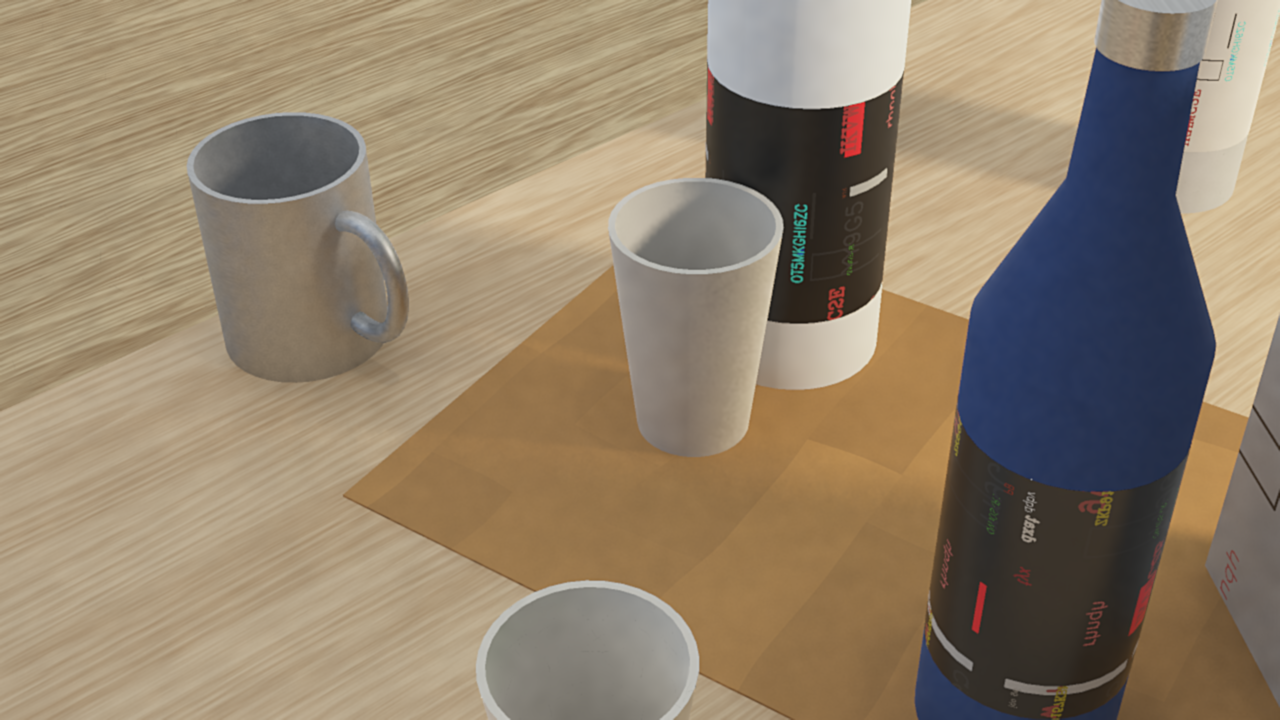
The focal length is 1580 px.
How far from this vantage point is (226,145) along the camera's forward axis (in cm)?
77.6

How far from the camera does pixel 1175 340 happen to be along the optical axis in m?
0.47

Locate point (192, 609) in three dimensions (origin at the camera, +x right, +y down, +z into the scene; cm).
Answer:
(-18.8, 10.5, 66.5)

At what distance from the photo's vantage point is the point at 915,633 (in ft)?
2.13

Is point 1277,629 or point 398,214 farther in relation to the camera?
point 398,214

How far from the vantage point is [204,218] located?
74.1 centimetres

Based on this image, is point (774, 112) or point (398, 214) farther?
point (398, 214)

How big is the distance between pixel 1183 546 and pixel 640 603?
0.27 meters

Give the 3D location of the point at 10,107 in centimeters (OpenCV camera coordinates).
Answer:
(-91.0, -36.5, 229.1)

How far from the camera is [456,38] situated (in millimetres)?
2447

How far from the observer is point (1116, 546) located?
0.51m

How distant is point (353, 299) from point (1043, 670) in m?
0.38

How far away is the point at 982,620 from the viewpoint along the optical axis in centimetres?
54.6

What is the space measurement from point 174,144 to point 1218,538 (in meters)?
1.82

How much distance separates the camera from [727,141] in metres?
0.71

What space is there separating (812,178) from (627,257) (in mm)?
94

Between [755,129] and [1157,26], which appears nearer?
[1157,26]

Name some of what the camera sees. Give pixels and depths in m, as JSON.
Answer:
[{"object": "cup", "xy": [694, 311], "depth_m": 0.671}, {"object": "mug", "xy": [295, 248], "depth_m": 0.736}]
